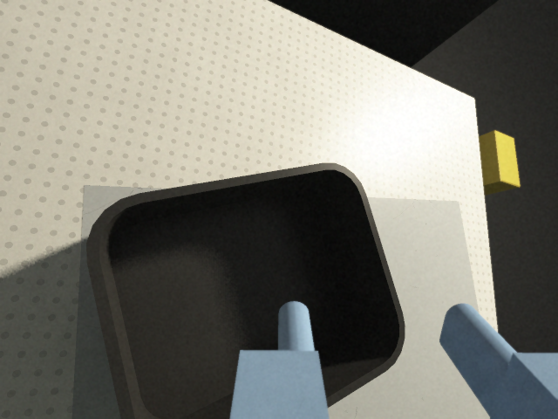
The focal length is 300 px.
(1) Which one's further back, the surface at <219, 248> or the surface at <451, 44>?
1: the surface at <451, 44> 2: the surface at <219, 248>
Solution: 1
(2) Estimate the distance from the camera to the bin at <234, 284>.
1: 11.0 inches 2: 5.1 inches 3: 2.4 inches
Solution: 1
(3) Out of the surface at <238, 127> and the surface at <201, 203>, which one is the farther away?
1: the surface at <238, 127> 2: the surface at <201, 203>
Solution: 1
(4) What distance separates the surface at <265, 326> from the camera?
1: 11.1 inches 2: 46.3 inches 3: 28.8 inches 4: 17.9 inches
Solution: 1
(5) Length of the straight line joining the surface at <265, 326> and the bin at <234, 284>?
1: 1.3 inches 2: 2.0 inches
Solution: 2
